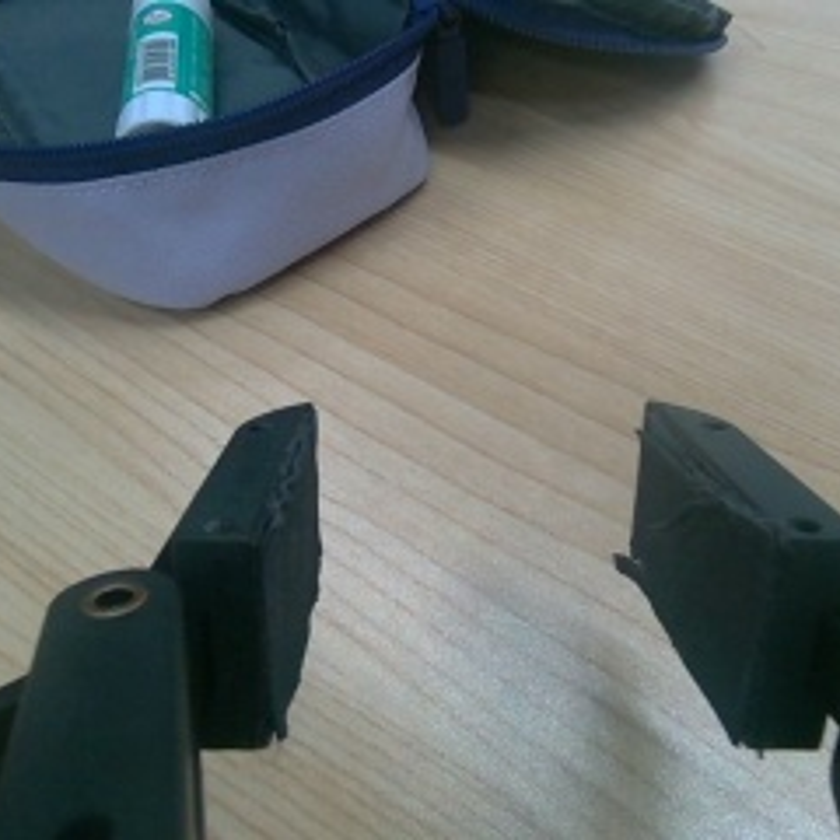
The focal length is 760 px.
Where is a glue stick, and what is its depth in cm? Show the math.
Location: (173, 71)
Opposite edges: (127, 68), (211, 68)
Apparent size = 211 - 127 = 84 px
Real size ≈ 2.3 cm
Depth = focal length · real size / apparent size = 760 · 2.3 / 84 = 20.8 cm
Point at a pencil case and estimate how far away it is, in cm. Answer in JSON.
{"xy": [176, 211], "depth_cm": 16.7}
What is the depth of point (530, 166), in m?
0.214
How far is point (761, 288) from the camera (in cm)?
17.6
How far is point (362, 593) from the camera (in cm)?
13.8
